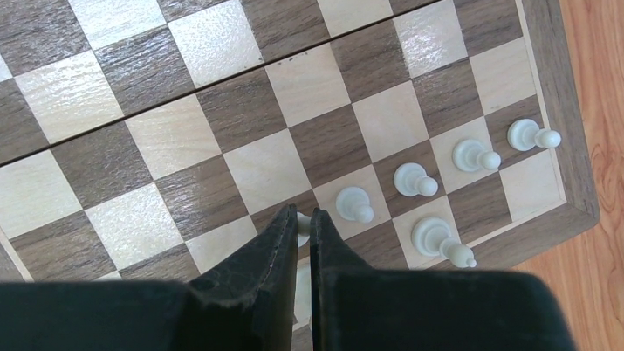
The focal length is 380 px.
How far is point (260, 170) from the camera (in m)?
0.17
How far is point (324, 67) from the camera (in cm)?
16.5
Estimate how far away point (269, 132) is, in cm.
16.5
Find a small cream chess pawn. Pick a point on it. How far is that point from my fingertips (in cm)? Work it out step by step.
Where the fingertips would meet: at (304, 215), depth ≈ 14.9 cm
Small cream chess pawn: at (527, 137), depth ≈ 18.2 cm
Forward = object depth - fingertip depth = 18.2 - 14.9 = 3.3 cm
Right of the fingertips ≈ 10.8 cm
Down from the fingertips ≈ -3.4 cm
Total distance = √(forward² + right² + down²) = √(3.3² + 10.8² + (-3.4)²) = 11.8 cm
